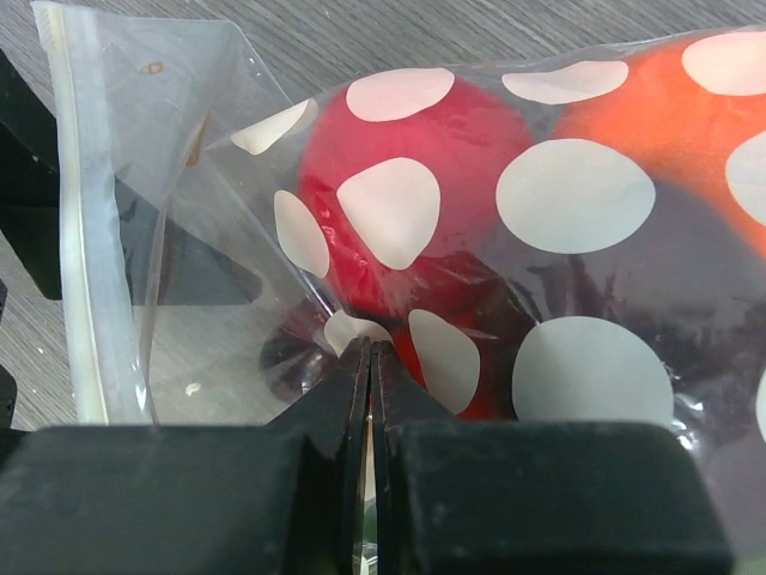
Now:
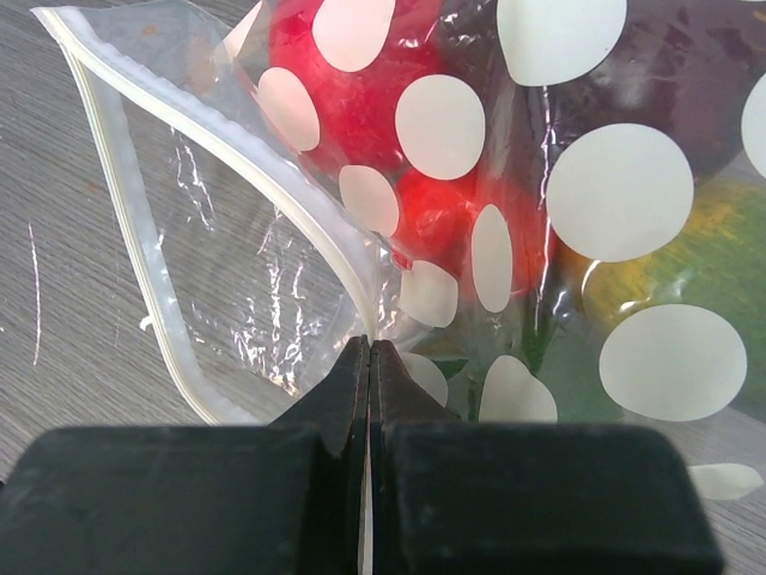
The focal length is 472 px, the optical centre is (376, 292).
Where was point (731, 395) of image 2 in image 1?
out of view
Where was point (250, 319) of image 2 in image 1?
hidden
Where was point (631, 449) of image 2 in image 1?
on the gripper
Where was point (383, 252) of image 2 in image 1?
hidden
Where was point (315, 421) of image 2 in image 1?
on the gripper
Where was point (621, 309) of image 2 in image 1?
out of view
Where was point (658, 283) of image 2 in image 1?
out of view
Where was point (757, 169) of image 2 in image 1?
out of view
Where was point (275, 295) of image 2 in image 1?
hidden
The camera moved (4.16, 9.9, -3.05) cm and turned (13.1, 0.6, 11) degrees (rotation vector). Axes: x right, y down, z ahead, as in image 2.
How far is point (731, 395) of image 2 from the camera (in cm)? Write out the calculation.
Same point in image 1: out of view, so can't triangulate
Estimated depth ≈ 10.8 cm
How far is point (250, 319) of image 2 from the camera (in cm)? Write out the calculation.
Same point in image 1: hidden, so can't triangulate
Estimated depth ≈ 22.9 cm
